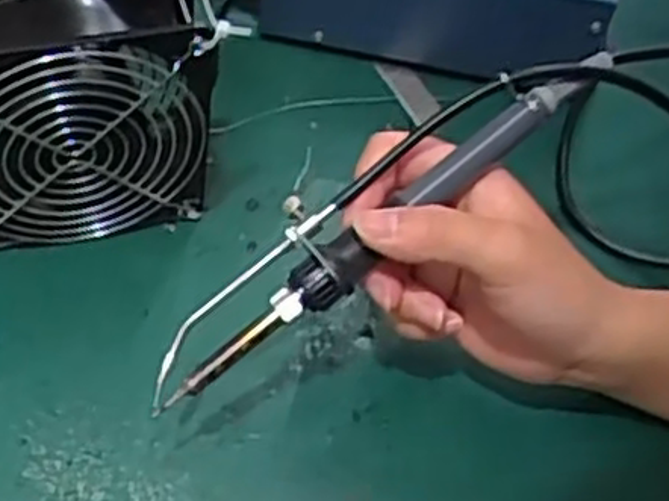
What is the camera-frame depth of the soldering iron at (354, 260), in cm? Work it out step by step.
Edge pixels: (161, 365), (611, 65)
True span across the view ≈ 20.4 cm
Span in pixels = √((611 - 161)² + (365 - 65)²) = 541 px
Focal length ≈ 1010 px
Depth = focal length × true span / span in pixels = 1010 × 20.4 / 541 = 38.1 cm
